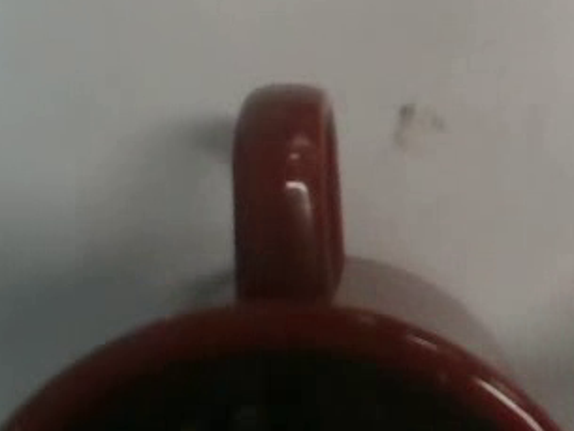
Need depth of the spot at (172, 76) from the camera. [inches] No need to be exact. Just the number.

10

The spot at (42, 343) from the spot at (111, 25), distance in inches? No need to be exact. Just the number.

3

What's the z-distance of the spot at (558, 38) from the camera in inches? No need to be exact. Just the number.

9

